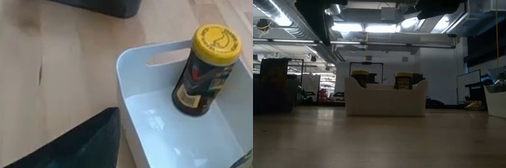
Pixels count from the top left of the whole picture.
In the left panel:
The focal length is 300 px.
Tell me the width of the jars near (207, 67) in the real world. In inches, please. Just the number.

1.8

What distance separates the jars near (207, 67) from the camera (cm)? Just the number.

30.4

